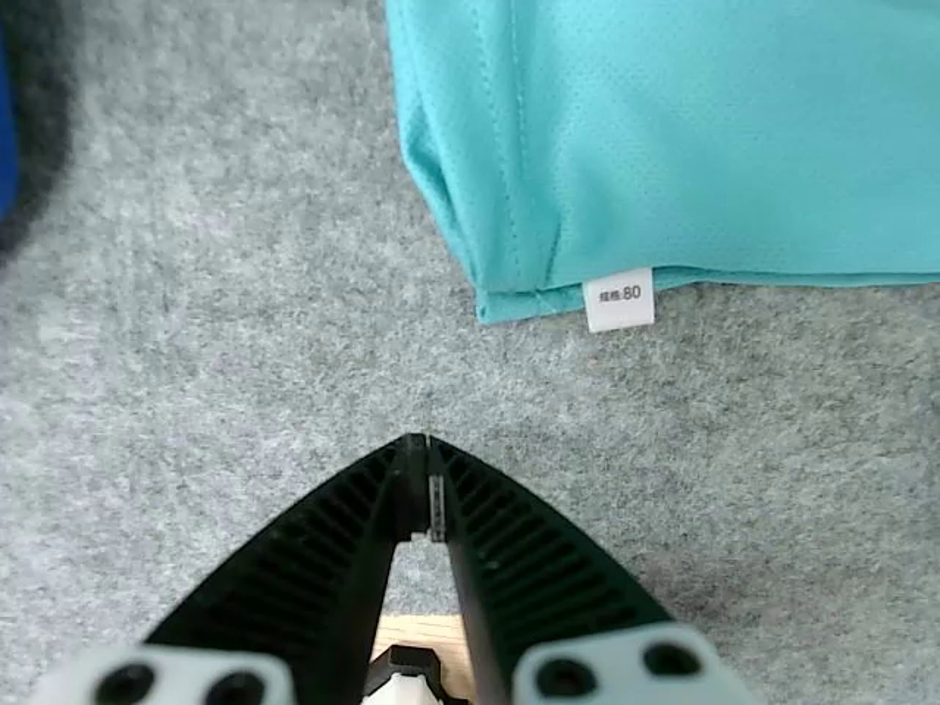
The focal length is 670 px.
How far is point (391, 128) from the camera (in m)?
0.138
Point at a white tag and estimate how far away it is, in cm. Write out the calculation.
Location: (617, 301)
Edge pixels: (584, 306), (654, 295)
Size in the image = √((654 - 584)² + (306 - 295)²) = 71 px
Actual size ≈ 1.6 cm
Depth = focal length · actual size / size in the image = 670 · 1.6 / 71 = 15.1 cm
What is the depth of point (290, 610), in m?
0.086
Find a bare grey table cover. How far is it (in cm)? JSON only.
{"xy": [178, 294], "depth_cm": 15.6}
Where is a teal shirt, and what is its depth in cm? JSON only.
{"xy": [691, 132], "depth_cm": 12.7}
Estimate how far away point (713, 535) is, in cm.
19.2
